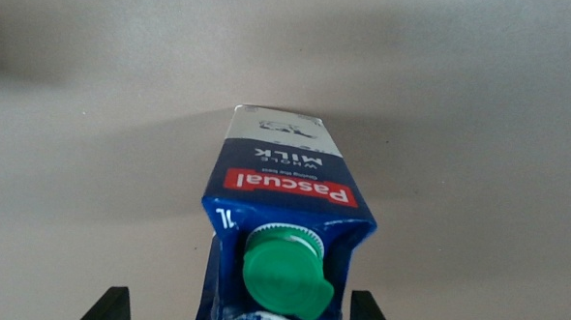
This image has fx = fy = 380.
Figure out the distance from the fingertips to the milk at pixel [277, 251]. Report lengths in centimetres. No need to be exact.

4 cm

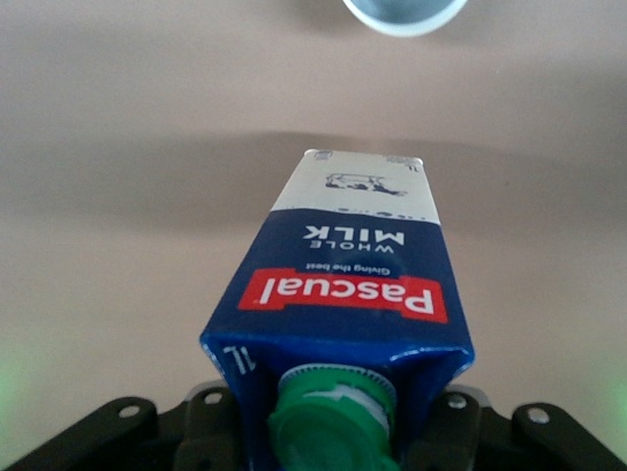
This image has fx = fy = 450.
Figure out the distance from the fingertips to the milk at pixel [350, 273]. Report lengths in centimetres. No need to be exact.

5 cm

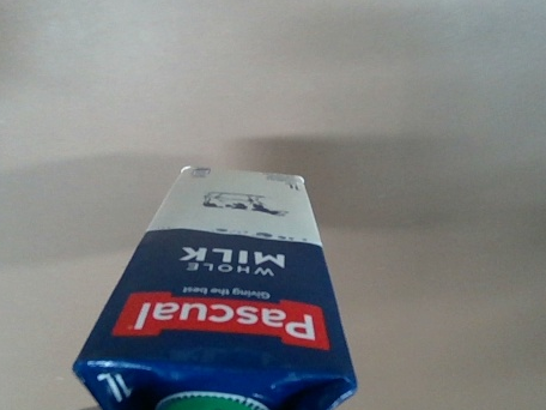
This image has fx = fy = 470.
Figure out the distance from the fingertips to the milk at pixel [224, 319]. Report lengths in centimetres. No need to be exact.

6 cm

